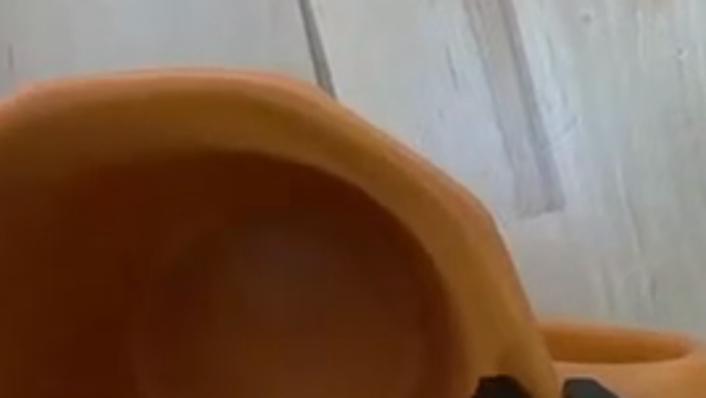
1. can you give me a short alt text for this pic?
a close-up looking into an orange mug with an angular rim on a light wooden surface.
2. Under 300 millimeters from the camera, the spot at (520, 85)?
yes
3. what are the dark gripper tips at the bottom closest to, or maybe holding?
the rim of the orange mug
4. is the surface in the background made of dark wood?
no, it's pale wood
